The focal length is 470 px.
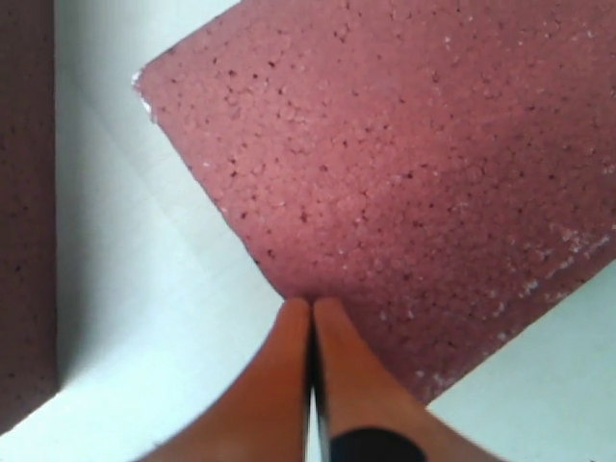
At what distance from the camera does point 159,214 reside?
0.175 m

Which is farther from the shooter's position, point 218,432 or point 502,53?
point 502,53

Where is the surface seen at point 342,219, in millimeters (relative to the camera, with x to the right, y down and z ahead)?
(10, 3, 126)

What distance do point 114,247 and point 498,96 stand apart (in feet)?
0.451

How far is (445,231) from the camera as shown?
127 millimetres

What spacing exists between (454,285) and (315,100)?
6.2cm

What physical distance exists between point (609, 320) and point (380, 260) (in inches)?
4.71

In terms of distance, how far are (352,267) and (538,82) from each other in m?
0.072

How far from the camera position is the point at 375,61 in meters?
0.128

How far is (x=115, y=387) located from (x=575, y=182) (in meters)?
0.165

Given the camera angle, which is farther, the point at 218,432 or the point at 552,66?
the point at 552,66

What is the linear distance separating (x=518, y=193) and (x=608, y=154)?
0.090 ft

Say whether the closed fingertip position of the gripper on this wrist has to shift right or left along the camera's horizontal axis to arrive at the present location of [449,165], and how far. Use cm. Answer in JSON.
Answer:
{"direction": "right", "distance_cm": 3.7}

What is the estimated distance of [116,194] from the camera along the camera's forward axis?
0.174 meters

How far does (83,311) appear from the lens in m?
0.172

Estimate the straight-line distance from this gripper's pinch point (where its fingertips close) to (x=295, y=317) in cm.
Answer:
1.9

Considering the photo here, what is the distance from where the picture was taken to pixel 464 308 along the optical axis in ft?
0.415

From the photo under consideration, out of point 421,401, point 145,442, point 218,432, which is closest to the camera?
point 218,432

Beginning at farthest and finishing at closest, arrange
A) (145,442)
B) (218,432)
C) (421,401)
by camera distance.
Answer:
1. (145,442)
2. (421,401)
3. (218,432)

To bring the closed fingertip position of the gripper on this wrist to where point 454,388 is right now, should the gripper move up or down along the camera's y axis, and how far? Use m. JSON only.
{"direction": "down", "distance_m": 0.036}

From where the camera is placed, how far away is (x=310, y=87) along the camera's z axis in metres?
0.127

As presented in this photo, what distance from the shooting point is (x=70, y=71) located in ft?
0.569

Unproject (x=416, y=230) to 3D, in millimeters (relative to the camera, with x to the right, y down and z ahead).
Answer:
(29, 6, 127)

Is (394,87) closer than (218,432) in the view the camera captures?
No

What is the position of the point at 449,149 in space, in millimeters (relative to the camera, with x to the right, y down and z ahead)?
(39, -16, 128)

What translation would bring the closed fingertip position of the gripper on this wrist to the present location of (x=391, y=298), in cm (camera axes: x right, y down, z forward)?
(2.1, -0.8, 0.6)

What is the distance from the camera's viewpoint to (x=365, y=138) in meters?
0.127
